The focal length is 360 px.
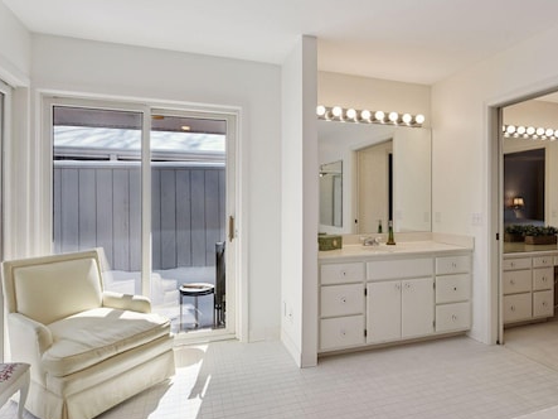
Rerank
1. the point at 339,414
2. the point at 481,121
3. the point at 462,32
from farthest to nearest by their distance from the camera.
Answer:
the point at 481,121, the point at 462,32, the point at 339,414

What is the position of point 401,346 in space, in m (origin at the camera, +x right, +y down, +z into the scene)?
(1.07, 1.18, 3.09)

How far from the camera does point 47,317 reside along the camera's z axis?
2.43 metres

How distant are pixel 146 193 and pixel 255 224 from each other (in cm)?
95

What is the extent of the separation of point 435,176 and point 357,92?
1197 millimetres

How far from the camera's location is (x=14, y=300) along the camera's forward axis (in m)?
2.36

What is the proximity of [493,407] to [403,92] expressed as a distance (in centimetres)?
287

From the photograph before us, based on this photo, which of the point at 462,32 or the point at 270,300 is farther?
the point at 270,300

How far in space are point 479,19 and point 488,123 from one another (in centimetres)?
94

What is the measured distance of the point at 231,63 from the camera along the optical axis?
10.5ft

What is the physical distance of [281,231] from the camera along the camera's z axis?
3.31m

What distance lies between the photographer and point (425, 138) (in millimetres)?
3698

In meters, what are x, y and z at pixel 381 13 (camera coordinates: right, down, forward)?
(0.70, -1.33, 2.36)

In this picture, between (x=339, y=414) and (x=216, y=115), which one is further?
(x=216, y=115)

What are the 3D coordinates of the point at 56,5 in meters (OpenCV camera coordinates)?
(-1.44, -1.33, 2.43)

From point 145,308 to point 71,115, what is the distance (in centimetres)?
168

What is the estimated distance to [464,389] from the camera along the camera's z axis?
233 centimetres

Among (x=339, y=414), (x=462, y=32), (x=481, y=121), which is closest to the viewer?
(x=339, y=414)

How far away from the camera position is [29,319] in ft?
7.30

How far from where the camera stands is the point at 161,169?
3244mm

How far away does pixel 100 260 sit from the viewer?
9.95 feet

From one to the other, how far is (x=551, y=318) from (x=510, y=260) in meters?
0.96
